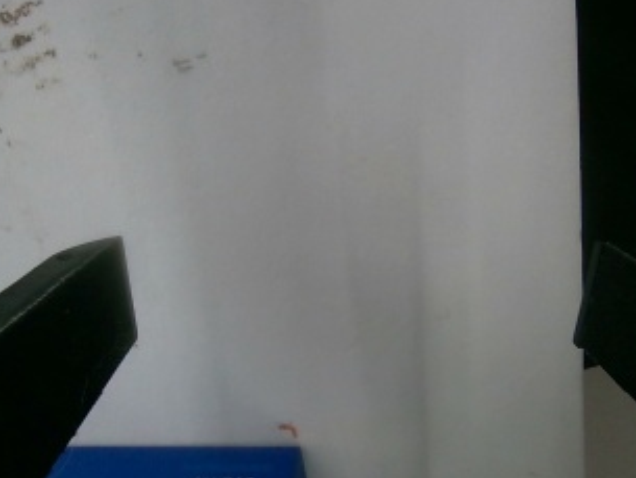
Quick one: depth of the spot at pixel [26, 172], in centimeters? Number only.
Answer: 22.4
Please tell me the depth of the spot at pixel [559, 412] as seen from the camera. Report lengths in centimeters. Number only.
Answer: 21.8
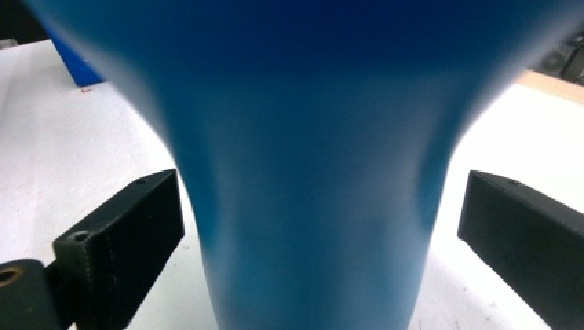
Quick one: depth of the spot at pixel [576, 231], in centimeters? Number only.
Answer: 6.3
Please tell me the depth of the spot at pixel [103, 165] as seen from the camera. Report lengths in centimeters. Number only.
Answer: 22.4
